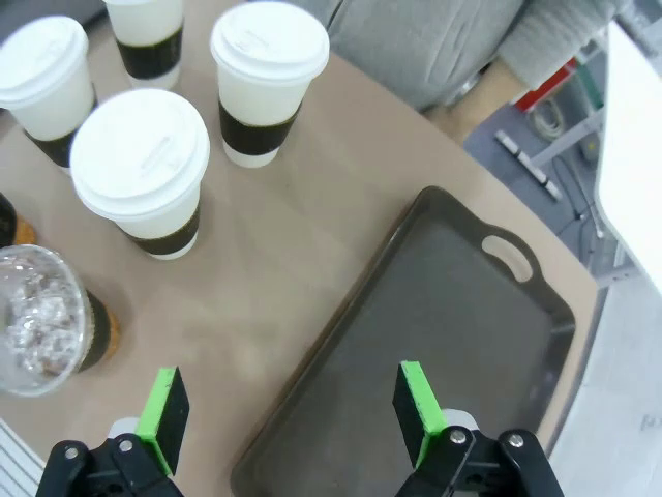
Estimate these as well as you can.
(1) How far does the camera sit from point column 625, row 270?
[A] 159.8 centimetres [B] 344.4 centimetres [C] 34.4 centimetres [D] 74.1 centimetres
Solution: D
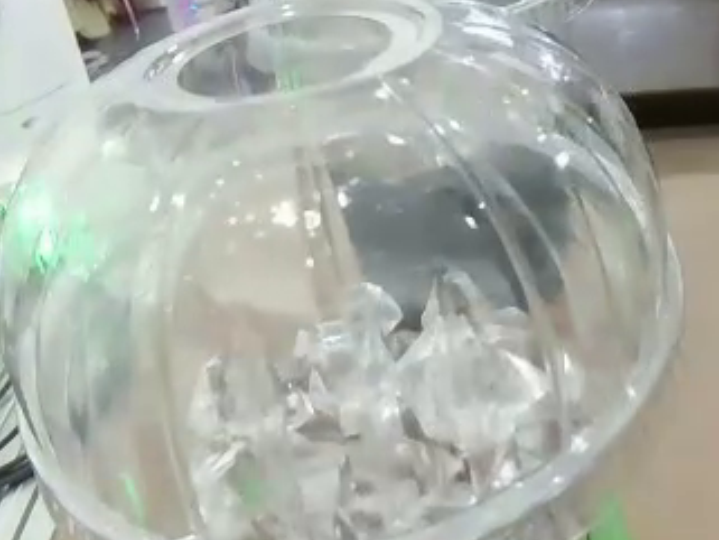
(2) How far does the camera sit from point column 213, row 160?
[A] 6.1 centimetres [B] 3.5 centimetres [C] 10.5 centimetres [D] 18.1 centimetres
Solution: C
